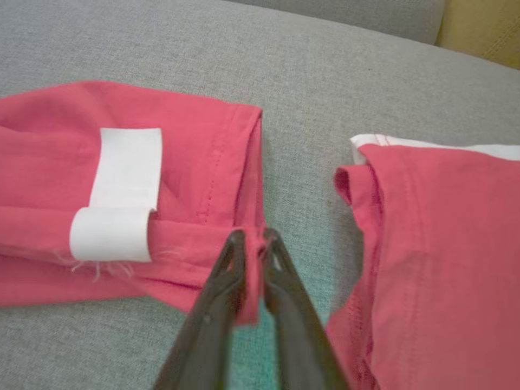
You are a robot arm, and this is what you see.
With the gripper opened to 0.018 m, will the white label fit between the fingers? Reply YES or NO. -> NO
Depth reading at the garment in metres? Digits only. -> 0.115
